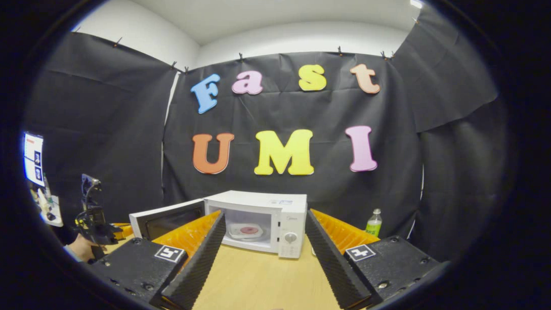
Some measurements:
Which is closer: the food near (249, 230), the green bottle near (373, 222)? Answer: green bottle
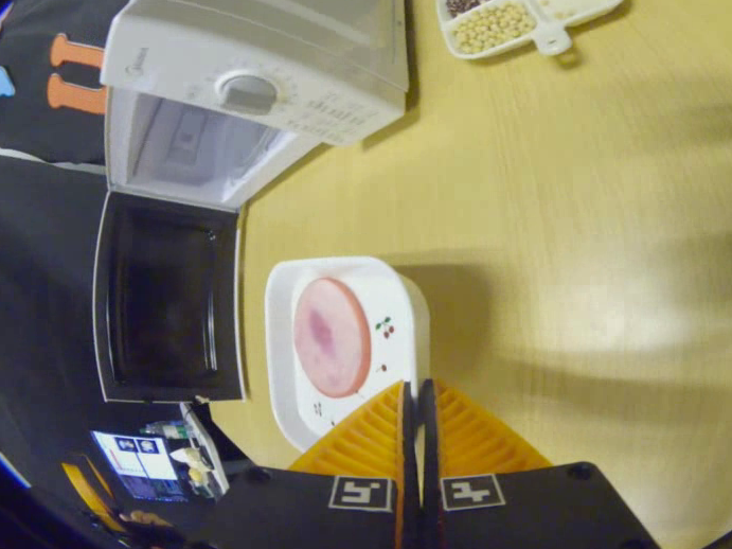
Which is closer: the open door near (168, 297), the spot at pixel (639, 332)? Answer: spot at pixel (639, 332)
